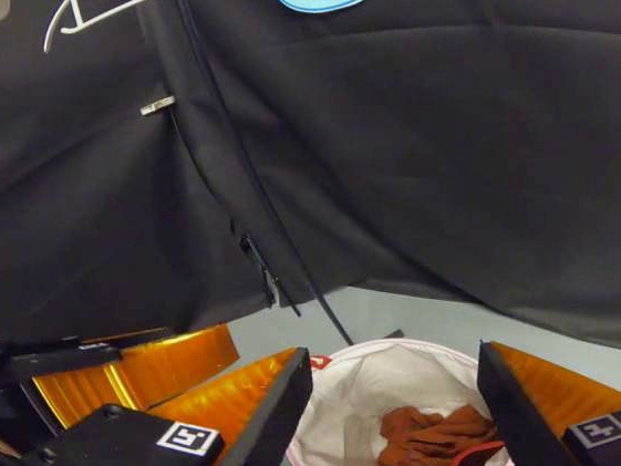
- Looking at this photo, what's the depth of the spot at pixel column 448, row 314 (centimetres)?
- Depth: 89.0 cm.
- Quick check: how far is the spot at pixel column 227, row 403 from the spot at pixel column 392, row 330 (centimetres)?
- About 90.7 cm, straight-line.
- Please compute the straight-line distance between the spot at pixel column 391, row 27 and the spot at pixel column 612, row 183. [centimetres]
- Around 47.5 cm, point to point.
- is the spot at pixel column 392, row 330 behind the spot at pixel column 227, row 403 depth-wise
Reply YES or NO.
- YES
